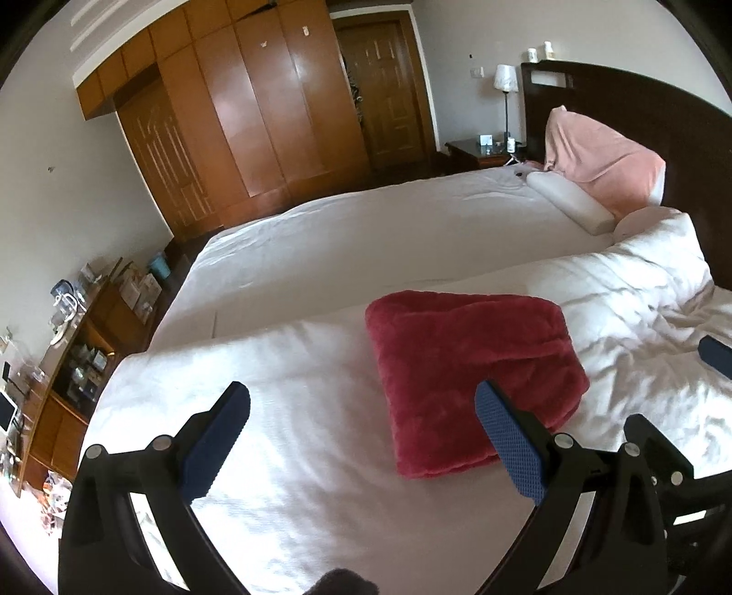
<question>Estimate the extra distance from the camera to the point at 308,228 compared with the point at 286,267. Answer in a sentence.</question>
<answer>The point at 308,228 is more remote from the camera than the point at 286,267 by 0.187 meters.</answer>
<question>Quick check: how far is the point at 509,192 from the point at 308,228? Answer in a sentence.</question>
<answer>Measured point to point, the point at 509,192 and the point at 308,228 are 0.904 meters apart.</answer>
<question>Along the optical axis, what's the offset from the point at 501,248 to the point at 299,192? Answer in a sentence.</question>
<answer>Subtracting the depth of the point at 501,248 from that of the point at 299,192 gives 1.499 meters.</answer>
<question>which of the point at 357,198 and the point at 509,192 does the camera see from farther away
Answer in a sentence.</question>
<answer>Of the point at 357,198 and the point at 509,192, the one with the larger depth is the point at 357,198.</answer>
